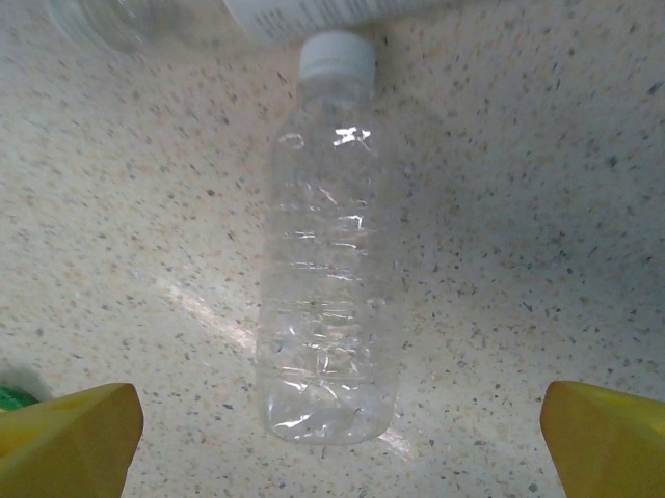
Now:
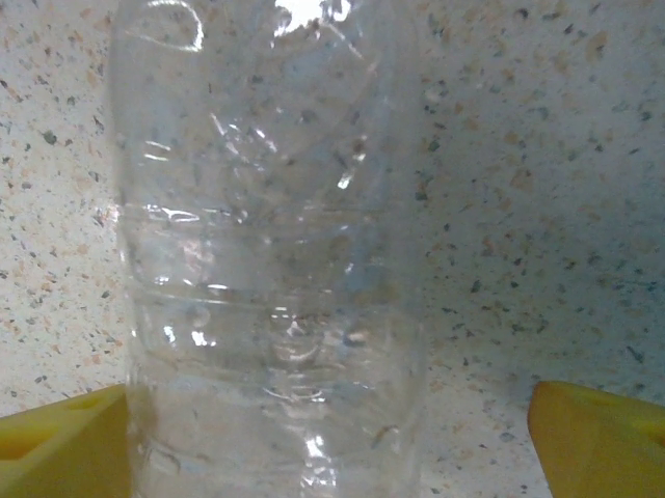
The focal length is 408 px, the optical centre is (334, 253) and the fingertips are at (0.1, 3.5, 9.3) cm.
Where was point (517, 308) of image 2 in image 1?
[459, 280]
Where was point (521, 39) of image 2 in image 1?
[448, 145]
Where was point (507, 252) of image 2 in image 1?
[451, 249]
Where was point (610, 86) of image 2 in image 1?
[492, 165]
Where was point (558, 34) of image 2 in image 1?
[465, 142]
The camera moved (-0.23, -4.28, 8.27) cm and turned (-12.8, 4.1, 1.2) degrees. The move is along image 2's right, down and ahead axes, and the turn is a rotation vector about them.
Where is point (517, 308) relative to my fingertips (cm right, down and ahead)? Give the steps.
Same point in image 1: (459, 280)
Lens distortion: small
Without the rotation = (459, 280) rotated by (12.8, -4.1, -1.2) degrees = (428, 186)
Disparity in y = 186 - 308 = -122 px
Pixels from centre = 186 - 253 = -67 px
Depth = (focal length * move down - pixels from centre * move ahead) / disparity = (408 * (-4.28) - (-67) * 8.27) / (-122) = (-1746.24 - (-554.09)) / (-122) = -1192.15 / (-122) = 9.8 cm
Right of the camera = (x - centre x) * depth / focal length = (517 - 334) * 9.8 / 408 = 4.4 cm
Down from the camera = (y - centre y) * depth / focal length = (308 - 253) * 9.8 / 408 = 1.3 cm
Offset = (right, down, depth) - fingertips = (4.4, 1.3, 9.8) - (0.1, 3.5, 9.3) = (4.3, -2.2, 0.5) cm
Between the fingers? maybe
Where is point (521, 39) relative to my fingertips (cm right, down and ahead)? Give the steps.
Same point in image 1: (448, 145)
Lens distortion: small
Without the rotation = (448, 145) rotated by (12.8, -4.1, -1.2) degrees = (422, 40)
Disparity in x = 422 - 521 = -99 px
Pixels from centre = 422 - 334 = 88 px
Depth = (focal length * move right - pixels from centre * move ahead) / disparity = (408 * (-0.23) - 88 * 8.27) / (-99) = (-93.84 - 727.76) / (-99) = -821.6 / (-99) = 8.3 cm
Right of the camera = (x - centre x) * depth / focal length = (521 - 334) * 8.3 / 408 = 3.8 cm
Down from the camera = (y - centre y) * depth / focal length = (39 - 253) * 8.3 / 408 = -4.4 cm
Offset = (right, down, depth) - fingertips = (3.8, -4.4, 8.3) - (0.1, 3.5, 9.3) = (3.7, -7.9, -1.0) cm
Between the fingers? no
